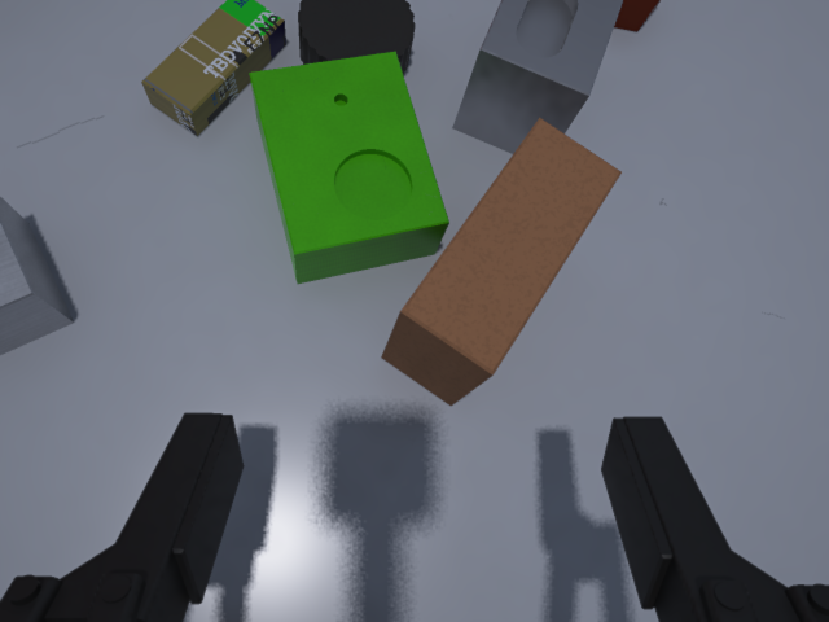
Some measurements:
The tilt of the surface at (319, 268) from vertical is 0 deg.
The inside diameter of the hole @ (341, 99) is 5 mm.
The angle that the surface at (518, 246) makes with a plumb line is 90 deg.
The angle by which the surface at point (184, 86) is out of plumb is 90 deg.
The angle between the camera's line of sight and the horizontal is 72 deg.
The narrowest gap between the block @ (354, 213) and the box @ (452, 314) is 6 mm.
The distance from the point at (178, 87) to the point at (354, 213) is 78 mm.
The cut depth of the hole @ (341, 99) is 4 mm.
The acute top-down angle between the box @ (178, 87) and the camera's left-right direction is 56 deg.
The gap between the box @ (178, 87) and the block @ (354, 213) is 12 mm.
